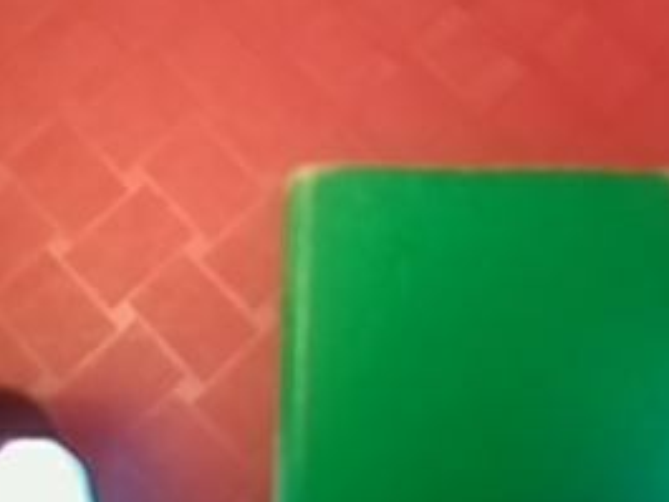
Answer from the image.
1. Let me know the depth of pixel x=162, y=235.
Depth: 7.0 cm.
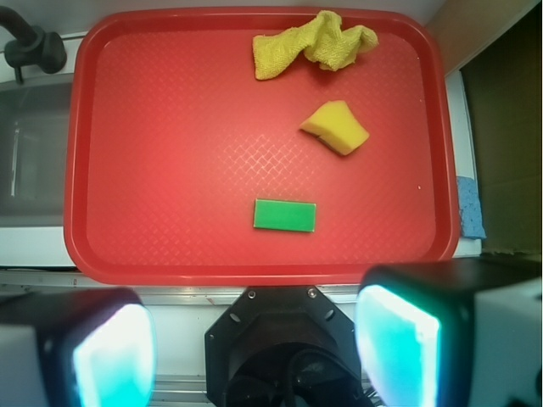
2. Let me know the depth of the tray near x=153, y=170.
Depth: 29.8 cm.
